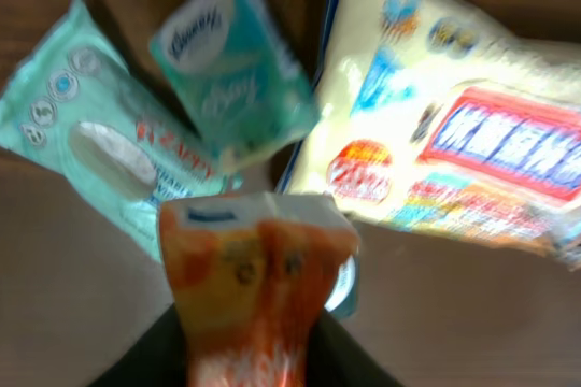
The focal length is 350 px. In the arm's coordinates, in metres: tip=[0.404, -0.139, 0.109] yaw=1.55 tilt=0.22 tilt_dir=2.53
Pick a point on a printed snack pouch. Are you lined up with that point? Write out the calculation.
Printed snack pouch: at (257, 247)
Where the gripper would land: (239, 317)
Error right in the picture ≈ 0.001 m
Error up in the picture ≈ 0.029 m
Picture right, in the arm's axes = (cos(yaw), sin(yaw)) = (cos(1.55), sin(1.55)) = (0.021, 1.000)
Picture up, in the arm's axes = (-sin(yaw), cos(yaw)) = (-1.000, 0.021)
Move = error right × picture right + error up × picture up = 0.001 × (0.021, 1.000) + 0.029 × (-1.000, 0.021) = (-0.029, 0.002) m
Target = tip + move = (0.404, -0.139) + (-0.029, 0.002) = (0.375, -0.137) m
Distance to move = √((-0.029)² + 0.002²) = 0.029 m
Lined up (within 0.02 m)? 0.029 ≥ 0.02, so no
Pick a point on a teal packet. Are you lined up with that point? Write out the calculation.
Teal packet: at (75, 117)
Where the gripper would land: (239, 317)
Error right in the picture ≈ -0.065 m
Error up in the picture ≈ 0.049 m
Picture right, in the arm's axes = (cos(yaw), sin(yaw)) = (cos(1.55), sin(1.55)) = (0.021, 1.000)
Picture up, in the arm's axes = (-sin(yaw), cos(yaw)) = (-1.000, 0.021)
Move = error right × picture right + error up × picture up = -0.065 × (0.021, 1.000) + 0.049 × (-1.000, 0.021) = (-0.050, -0.064) m
Target = tip + move = (0.404, -0.139) + (-0.050, -0.064) = (0.354, -0.203) m
Distance to move = √((-0.050)² + (-0.064)²) = 0.081 m
Lined up (within 0.02 m)? 0.081 ≥ 0.02, so no
